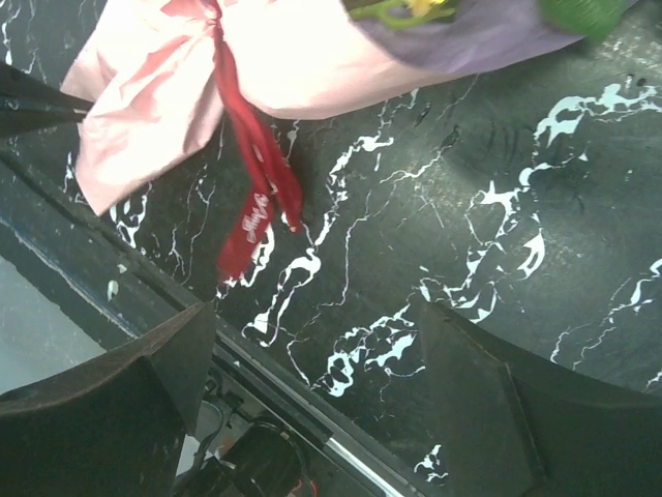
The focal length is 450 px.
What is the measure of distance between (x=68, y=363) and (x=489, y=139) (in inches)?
21.13

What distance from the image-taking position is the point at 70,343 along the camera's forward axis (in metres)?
0.519

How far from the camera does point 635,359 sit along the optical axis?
0.820ft

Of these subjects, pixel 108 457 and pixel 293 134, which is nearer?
pixel 108 457

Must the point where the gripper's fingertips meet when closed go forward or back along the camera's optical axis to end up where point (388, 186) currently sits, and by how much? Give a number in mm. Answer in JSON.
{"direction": "forward", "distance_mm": 136}

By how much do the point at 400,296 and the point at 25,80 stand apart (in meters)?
0.288

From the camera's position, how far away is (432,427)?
0.325 m

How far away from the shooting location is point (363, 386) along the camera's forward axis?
0.343 m

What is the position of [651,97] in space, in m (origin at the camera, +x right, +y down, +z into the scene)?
(0.151, -0.071, 0.213)

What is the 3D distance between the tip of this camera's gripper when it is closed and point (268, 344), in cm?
23.7

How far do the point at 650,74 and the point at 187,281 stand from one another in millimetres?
350

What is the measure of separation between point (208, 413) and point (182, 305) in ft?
0.362

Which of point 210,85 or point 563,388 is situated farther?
point 210,85

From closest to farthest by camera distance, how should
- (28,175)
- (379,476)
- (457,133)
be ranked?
(457,133) < (379,476) < (28,175)

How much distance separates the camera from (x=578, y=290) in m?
0.253

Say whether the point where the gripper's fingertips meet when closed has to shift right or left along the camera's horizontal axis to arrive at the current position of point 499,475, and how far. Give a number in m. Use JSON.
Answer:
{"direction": "right", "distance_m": 0.042}

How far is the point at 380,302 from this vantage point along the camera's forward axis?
0.313m

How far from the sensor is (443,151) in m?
0.263

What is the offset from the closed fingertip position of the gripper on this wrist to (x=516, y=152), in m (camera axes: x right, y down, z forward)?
(0.112, -0.071, 0.097)

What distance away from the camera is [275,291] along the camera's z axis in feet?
1.158

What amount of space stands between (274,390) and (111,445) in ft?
1.073

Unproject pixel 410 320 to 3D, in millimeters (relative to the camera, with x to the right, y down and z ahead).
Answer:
(54, 49, 307)

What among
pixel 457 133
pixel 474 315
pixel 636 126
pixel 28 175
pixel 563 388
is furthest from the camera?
pixel 28 175

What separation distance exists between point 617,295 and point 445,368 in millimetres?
178

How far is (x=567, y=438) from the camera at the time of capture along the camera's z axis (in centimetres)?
6.0

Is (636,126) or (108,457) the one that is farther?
(636,126)

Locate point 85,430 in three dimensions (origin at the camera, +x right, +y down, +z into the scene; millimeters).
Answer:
(-37, 28, 66)
